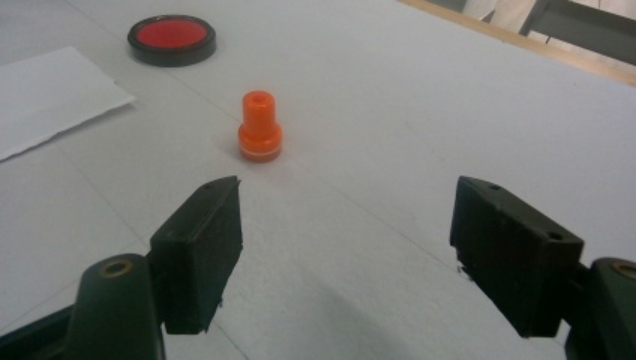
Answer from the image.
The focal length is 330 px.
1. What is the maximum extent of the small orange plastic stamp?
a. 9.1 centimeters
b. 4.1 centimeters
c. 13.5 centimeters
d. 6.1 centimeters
b.
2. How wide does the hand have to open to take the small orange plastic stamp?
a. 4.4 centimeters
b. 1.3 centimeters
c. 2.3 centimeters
c.
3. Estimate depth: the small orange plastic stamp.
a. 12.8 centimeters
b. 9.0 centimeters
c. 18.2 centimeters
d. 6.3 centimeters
c.
